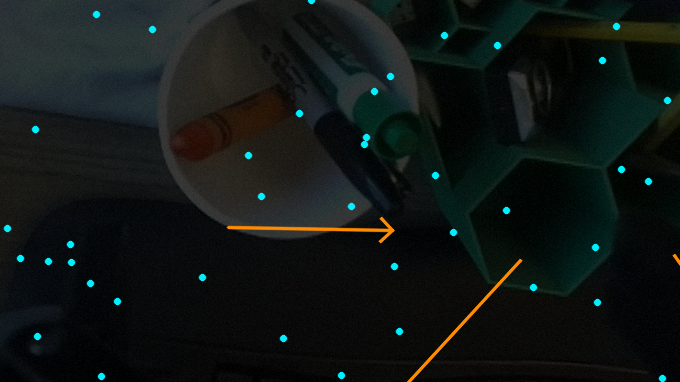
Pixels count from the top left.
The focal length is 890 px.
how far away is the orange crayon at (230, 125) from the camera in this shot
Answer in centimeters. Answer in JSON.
{"result_cm": 31.6}

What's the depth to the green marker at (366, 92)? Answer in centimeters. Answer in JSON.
{"result_cm": 31.2}

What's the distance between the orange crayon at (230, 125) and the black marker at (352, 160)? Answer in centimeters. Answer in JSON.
{"result_cm": 4.6}

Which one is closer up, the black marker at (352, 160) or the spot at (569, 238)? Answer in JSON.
{"result": "black marker at (352, 160)"}

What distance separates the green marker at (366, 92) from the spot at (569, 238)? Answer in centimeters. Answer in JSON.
{"result_cm": 11.6}

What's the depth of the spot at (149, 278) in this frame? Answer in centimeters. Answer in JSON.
{"result_cm": 40.8}

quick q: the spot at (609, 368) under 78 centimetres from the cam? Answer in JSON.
{"result": true}

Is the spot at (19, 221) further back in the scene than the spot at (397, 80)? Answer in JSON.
{"result": true}

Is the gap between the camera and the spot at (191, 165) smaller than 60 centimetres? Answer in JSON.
{"result": true}

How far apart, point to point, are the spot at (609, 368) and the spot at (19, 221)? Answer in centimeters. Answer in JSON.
{"result_cm": 28.5}

